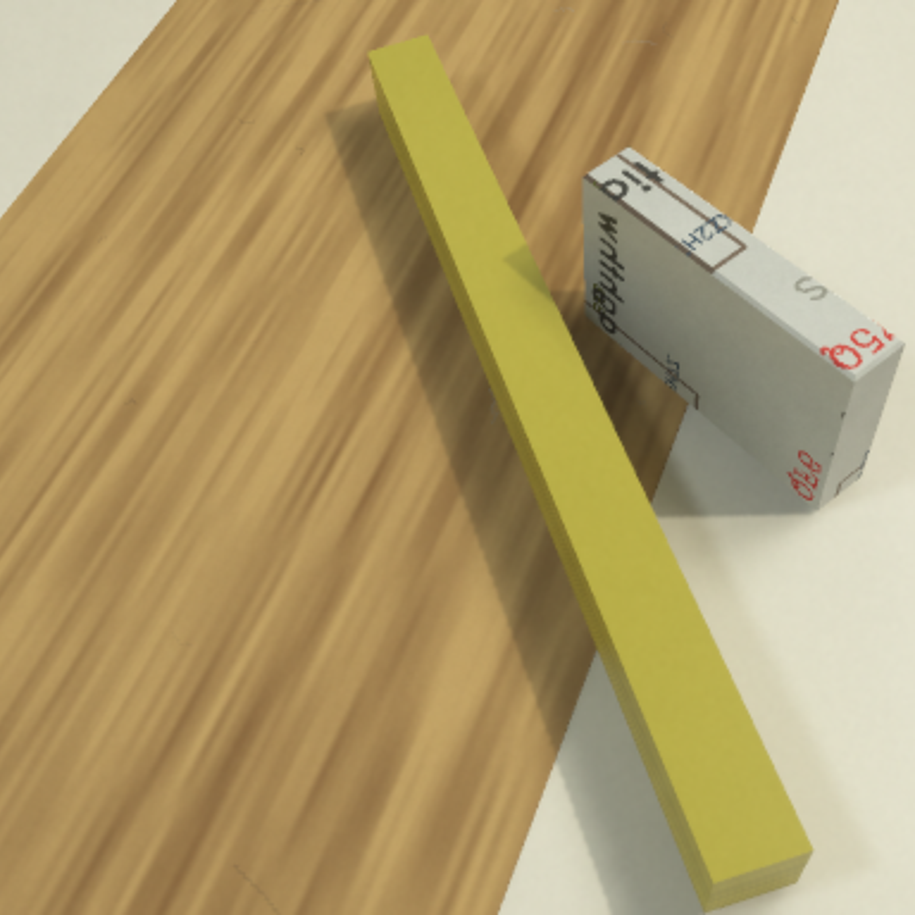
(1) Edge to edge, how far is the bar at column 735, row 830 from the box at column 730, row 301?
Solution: About 1.1cm.
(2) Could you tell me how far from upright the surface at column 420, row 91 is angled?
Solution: About 90°.
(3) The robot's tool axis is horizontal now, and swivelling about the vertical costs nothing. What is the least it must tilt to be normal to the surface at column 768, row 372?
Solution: About 0°.
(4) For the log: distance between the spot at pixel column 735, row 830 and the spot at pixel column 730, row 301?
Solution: About 9.8cm.
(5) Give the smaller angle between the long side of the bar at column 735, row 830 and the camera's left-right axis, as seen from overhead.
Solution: About 73°.
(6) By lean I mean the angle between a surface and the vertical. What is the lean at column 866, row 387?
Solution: About 1°.
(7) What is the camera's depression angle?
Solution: About 56°.
